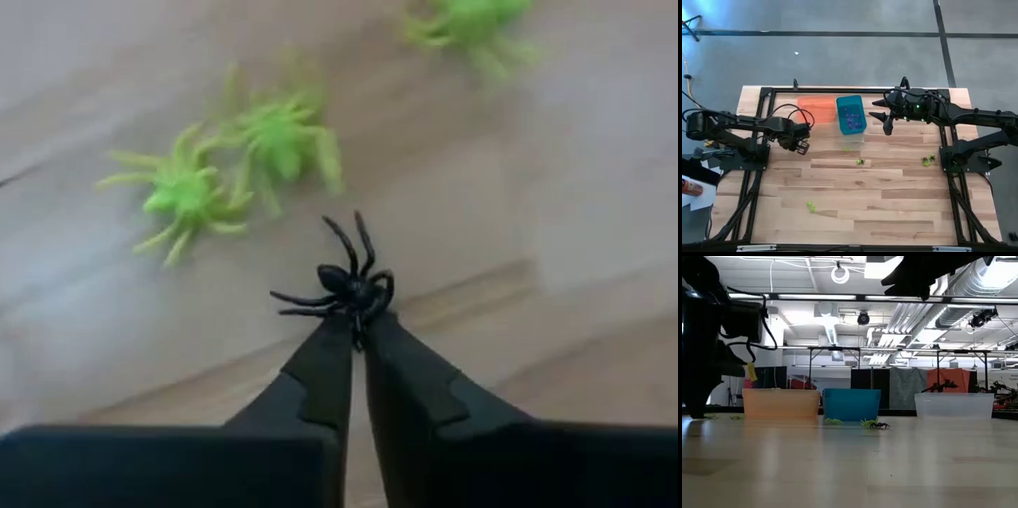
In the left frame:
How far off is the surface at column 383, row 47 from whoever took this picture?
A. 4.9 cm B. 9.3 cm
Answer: B
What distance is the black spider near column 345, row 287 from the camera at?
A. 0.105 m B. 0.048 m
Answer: A
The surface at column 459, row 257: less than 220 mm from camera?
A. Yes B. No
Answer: A
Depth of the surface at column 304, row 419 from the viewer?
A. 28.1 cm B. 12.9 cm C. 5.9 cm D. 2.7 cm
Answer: C
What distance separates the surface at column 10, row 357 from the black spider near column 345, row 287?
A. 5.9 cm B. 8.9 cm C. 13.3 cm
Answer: B
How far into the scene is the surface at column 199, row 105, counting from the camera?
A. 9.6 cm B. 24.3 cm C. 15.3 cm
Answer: A
